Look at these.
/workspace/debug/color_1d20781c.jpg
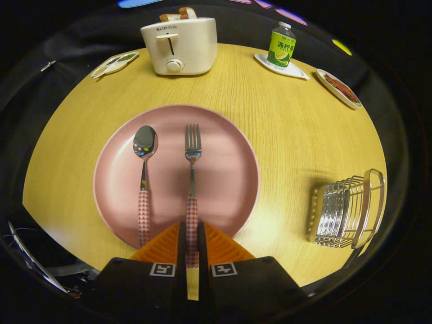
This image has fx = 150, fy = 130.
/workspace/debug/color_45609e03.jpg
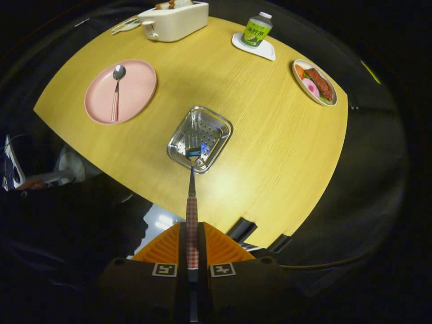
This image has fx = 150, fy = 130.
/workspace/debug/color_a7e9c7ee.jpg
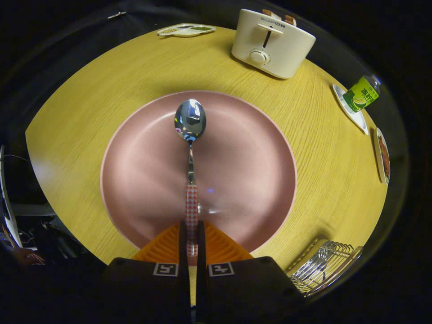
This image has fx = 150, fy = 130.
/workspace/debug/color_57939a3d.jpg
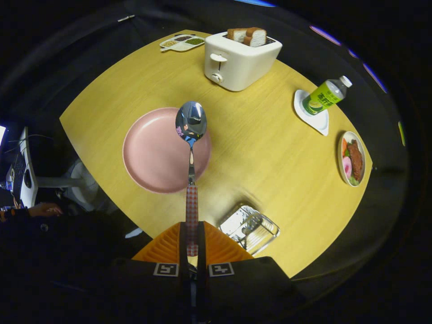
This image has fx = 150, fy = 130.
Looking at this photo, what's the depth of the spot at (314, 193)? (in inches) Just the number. 12.7
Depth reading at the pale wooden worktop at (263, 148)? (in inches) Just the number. 13.3
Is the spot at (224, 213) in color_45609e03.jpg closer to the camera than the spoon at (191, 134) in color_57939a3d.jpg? no
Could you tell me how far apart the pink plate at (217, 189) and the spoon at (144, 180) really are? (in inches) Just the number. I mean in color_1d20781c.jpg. 3.6
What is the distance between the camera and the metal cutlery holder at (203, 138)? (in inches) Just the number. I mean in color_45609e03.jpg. 11.8
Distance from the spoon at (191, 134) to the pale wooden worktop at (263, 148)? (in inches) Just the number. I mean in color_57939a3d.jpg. 8.6
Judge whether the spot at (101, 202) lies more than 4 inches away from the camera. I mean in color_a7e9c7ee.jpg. yes
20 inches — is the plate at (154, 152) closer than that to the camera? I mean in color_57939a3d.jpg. yes
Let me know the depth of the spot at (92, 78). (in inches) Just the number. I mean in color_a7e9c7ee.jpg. 7.5
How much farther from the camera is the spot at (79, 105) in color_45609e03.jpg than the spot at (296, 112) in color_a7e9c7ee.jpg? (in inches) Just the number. 2.1
